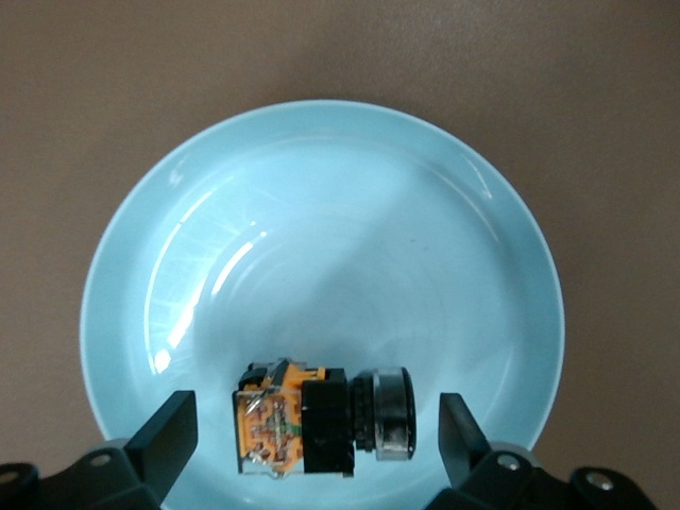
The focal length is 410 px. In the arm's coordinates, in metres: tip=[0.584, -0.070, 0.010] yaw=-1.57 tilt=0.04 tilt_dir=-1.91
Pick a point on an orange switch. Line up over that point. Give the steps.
Orange switch: at (288, 428)
Going straight down, the gripper lands at: (317, 415)
Gap right in the image ≈ -0.011 m
Gap up in the image ≈ 0.001 m
Image right, in the arm's axes = (cos(yaw), sin(yaw)) = (cos(-1.57), sin(-1.57)) = (0.001, -1.000)
Image up, in the arm's axes = (-sin(yaw), cos(yaw)) = (1.000, 0.001)
Move = gap right · image right + gap up · image up = -0.011 · (0.001, -1.000) + 0.001 · (1.000, 0.001) = (0.001, 0.011) m
Target = tip + move = (0.584, -0.070) + (0.001, 0.011) = (0.585, -0.059) m
Length of the move = √(0.001² + 0.011²) = 0.011 m
Lined up before moving (within 0.02 m)? 0.011 < 0.02, so yes
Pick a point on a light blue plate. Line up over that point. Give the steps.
Light blue plate: at (320, 213)
Going straight down, the gripper lands at: (317, 415)
Gap right in the image ≈ 0.003 m
Gap up in the image ≈ 0.080 m
Image right, in the arm's axes = (cos(yaw), sin(yaw)) = (cos(-1.57), sin(-1.57)) = (0.001, -1.000)
Image up, in the arm's axes = (-sin(yaw), cos(yaw)) = (1.000, 0.001)
Move = gap right · image right + gap up · image up = 0.003 · (0.001, -1.000) + 0.080 · (1.000, 0.001) = (0.080, -0.003) m
Target = tip + move = (0.584, -0.070) + (0.080, -0.003) = (0.664, -0.073) m
Length of the move = √(0.080² + (-0.003)²) = 0.080 m
Lined up before moving (within 0.02 m)? 0.080 ≥ 0.02, so no
